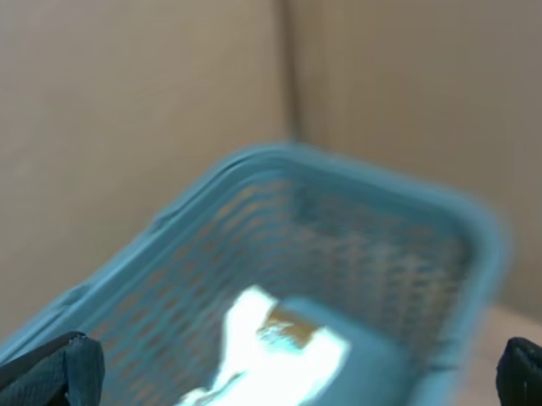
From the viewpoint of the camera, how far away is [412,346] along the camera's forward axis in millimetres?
513

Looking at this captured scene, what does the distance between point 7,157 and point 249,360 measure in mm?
335

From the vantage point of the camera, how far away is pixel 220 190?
0.463 metres

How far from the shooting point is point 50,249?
43.7cm

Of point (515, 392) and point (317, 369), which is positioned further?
point (317, 369)

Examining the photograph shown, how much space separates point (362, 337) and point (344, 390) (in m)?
0.076

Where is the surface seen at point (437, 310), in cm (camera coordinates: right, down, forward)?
(18.0, 11.6, 43.5)

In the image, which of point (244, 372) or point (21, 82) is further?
point (244, 372)

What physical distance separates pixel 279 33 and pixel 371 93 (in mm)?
175

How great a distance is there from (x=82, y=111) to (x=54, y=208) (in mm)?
101

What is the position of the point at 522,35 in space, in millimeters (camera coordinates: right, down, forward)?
(253, -169, 403)

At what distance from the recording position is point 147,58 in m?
0.462

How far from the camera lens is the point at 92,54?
16.25 inches

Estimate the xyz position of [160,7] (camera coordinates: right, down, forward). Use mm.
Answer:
(-118, -211, 456)

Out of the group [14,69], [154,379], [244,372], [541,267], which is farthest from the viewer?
[541,267]

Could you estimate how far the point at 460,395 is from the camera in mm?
510

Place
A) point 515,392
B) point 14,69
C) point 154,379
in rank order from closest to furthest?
point 515,392, point 14,69, point 154,379

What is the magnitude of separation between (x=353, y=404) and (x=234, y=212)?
0.273m

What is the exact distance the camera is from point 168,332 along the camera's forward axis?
45.2cm

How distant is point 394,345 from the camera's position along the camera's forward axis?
53.4cm

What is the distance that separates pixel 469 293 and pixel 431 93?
0.959 feet

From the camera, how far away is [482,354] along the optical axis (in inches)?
21.44

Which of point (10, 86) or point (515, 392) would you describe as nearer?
point (515, 392)
